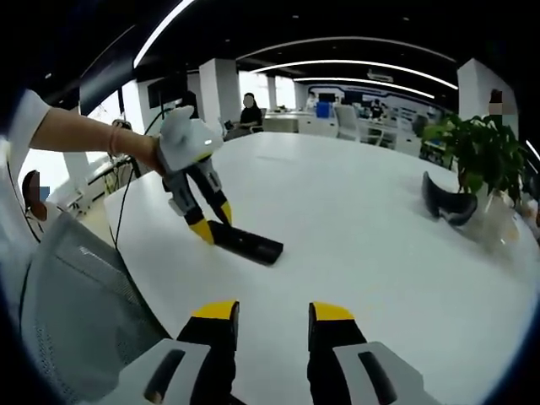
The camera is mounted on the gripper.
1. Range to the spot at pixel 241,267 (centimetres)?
24.2
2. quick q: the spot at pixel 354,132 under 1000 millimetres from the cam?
Nope
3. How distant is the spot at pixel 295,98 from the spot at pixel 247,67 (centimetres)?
200.1
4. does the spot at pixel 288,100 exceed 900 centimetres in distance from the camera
Nope
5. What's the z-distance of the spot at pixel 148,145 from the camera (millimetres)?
196
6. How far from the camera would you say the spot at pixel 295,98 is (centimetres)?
480.8
